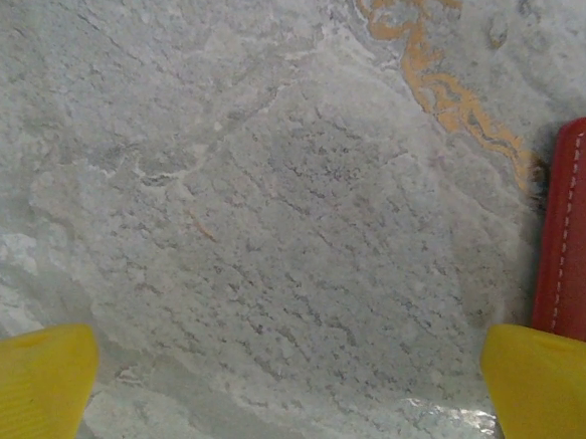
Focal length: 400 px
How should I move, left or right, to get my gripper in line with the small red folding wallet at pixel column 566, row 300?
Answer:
right
